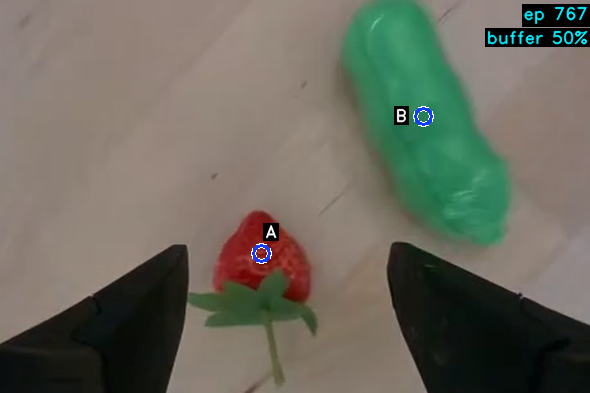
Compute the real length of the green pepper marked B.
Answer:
~86 mm
